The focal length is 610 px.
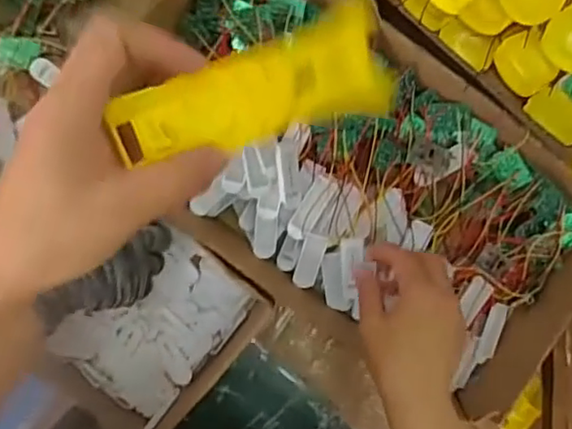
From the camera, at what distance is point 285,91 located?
1.085ft

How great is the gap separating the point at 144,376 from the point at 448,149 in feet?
1.118

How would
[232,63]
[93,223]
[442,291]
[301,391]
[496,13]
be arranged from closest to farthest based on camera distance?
[93,223], [232,63], [442,291], [496,13], [301,391]

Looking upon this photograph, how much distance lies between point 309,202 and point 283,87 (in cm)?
20.0

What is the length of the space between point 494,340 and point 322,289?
0.546ft

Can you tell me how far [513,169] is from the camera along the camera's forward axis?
0.529m

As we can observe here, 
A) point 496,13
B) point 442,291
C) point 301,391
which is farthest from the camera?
point 301,391

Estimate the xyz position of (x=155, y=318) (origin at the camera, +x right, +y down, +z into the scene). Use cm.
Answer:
(-11.8, 9.5, 55.2)

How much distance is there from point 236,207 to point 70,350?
0.631 ft

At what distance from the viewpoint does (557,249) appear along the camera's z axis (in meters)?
0.542

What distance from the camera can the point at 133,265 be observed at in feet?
1.563

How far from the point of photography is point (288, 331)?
0.579 metres

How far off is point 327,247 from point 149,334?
17.9 centimetres

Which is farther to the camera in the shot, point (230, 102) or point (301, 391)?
point (301, 391)

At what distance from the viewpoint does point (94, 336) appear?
1.766 feet

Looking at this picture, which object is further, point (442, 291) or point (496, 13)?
point (496, 13)

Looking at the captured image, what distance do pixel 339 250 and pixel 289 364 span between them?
0.427 ft

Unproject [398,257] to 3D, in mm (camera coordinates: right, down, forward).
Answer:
(87, 34, 467)

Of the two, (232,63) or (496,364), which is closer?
(232,63)

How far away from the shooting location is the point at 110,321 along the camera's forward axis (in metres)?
0.540

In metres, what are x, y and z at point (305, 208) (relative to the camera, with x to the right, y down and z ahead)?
(0.018, -0.004, 0.519)

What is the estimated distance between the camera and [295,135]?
1.725 feet

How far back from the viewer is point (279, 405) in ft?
1.903
